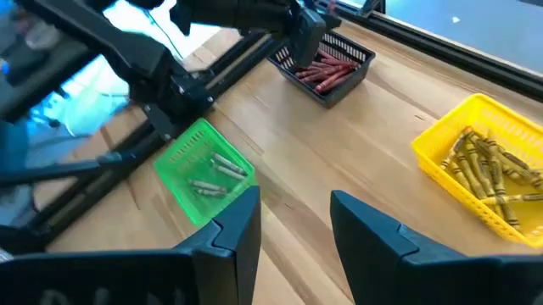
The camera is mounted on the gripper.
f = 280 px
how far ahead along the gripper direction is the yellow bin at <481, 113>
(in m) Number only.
0.25
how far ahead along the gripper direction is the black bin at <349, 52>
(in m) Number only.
0.40
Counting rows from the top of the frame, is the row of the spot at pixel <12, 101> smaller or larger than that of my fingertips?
smaller
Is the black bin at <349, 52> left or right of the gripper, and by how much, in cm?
right: 11
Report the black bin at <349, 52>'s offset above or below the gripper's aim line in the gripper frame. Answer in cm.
up: 5
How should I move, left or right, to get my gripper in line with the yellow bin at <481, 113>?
right
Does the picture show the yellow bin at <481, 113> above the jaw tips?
yes
